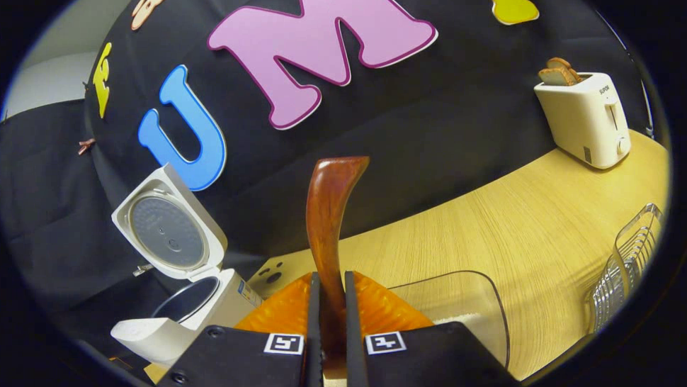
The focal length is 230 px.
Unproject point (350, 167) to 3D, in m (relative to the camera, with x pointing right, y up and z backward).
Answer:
(0.003, 0.015, -0.114)

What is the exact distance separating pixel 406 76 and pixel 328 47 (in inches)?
6.01

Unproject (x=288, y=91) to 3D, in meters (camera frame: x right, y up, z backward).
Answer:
(-0.103, 0.218, -0.380)

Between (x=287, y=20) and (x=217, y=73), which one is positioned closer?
(x=287, y=20)

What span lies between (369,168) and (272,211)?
0.928 feet

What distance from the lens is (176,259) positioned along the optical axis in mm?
389

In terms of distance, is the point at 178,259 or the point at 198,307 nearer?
the point at 198,307

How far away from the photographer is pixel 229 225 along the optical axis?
62.0cm

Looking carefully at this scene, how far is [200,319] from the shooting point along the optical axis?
0.733 ft

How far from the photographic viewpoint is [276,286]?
1.869 ft

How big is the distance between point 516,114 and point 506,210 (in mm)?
231

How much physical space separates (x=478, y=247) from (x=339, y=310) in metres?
0.30

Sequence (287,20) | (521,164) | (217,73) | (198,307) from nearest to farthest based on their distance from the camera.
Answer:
(198,307), (287,20), (217,73), (521,164)

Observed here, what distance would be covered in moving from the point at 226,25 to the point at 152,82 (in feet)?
0.94

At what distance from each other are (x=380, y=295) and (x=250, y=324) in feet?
0.23

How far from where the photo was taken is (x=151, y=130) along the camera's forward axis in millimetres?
442

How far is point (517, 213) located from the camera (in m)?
0.32

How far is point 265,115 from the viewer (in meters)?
0.41

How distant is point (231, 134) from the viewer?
44.0 centimetres

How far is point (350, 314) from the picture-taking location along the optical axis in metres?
0.09

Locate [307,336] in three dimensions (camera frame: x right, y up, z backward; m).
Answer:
(-0.014, -0.067, -0.075)

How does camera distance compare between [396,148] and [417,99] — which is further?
[396,148]

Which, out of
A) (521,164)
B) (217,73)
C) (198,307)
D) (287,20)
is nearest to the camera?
(198,307)
